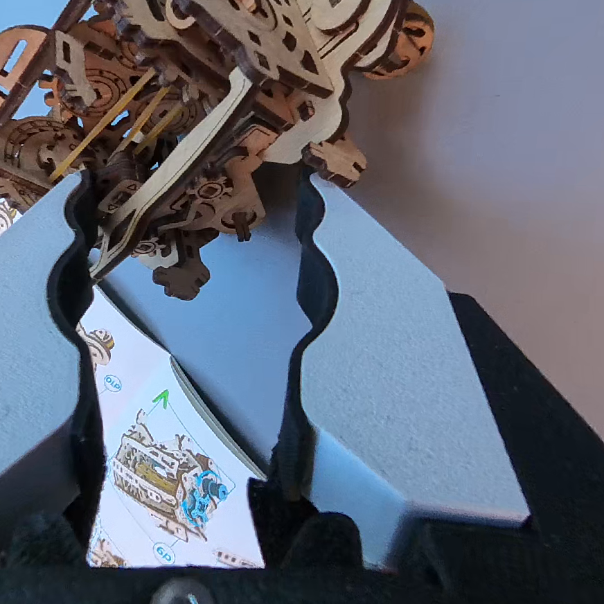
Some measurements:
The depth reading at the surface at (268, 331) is 19.4 centimeters.
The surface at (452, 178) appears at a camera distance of 15.9 centimeters.
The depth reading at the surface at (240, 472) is 20.6 centimeters.
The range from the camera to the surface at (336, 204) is 11.7 centimeters.
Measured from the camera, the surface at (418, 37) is 14.0 centimeters away.
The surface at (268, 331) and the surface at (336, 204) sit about 8.4 centimeters from each other.
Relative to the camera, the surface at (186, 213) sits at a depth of 13.1 centimeters.
